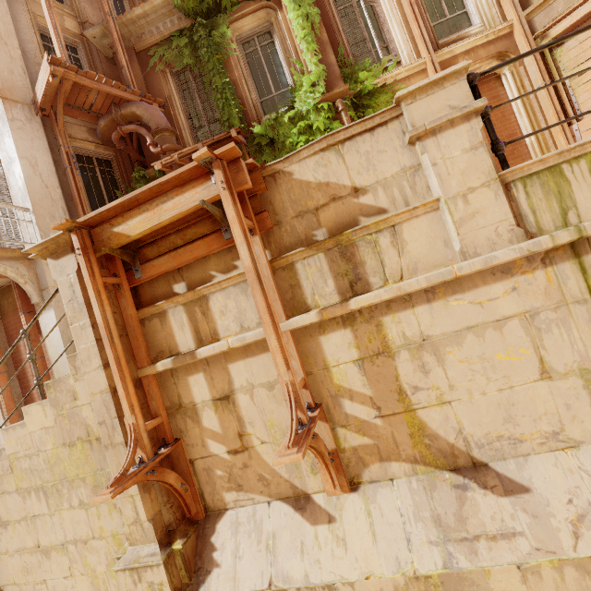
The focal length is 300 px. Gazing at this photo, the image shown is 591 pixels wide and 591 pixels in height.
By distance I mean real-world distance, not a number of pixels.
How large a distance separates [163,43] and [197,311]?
10043 millimetres

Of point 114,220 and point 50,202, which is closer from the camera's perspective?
point 114,220

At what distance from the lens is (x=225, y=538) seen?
3213 millimetres

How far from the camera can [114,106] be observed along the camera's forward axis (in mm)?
8086

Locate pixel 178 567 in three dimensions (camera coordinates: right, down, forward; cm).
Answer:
(-124, 289, 314)

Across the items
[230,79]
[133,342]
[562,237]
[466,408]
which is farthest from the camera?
[230,79]

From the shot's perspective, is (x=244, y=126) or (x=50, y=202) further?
(x=244, y=126)

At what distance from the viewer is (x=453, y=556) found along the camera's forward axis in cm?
250

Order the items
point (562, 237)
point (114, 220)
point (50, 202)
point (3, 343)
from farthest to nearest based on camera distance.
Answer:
1. point (3, 343)
2. point (50, 202)
3. point (114, 220)
4. point (562, 237)

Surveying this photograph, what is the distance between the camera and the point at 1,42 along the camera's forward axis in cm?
736

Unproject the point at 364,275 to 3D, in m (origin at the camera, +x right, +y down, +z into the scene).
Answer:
(0.69, -0.20, 2.98)

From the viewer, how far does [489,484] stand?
8.75ft

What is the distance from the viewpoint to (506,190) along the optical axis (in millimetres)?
2658

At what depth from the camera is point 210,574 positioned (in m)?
3.08

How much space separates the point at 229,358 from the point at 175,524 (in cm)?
192

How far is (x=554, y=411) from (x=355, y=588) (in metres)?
2.38

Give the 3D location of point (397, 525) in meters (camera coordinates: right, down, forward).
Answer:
(0.95, 2.14, 2.74)

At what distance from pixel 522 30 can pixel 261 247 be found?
946 centimetres

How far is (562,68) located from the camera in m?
7.21

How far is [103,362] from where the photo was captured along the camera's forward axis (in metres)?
3.28

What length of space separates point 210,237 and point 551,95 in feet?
30.2

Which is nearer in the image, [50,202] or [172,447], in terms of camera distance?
[172,447]

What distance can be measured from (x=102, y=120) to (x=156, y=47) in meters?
3.00
